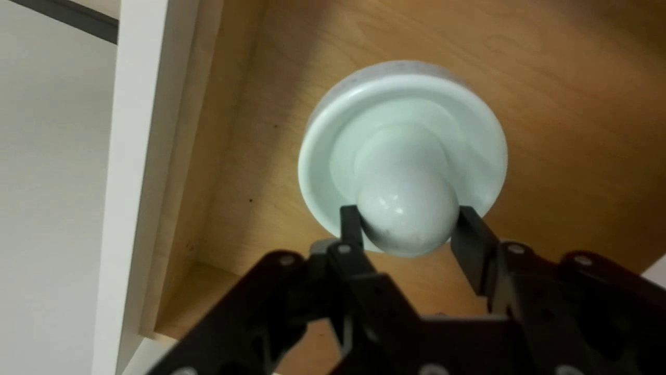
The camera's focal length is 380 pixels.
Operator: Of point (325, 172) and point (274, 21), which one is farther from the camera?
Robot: From the camera's viewpoint, the farther of point (274, 21) and point (325, 172) is point (274, 21).
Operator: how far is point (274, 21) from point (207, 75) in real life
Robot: The distance separating point (207, 75) and point (274, 21) is roughly 90 mm.
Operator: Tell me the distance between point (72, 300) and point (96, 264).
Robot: Between point (72, 300) and point (96, 264), the distance is 83 mm.
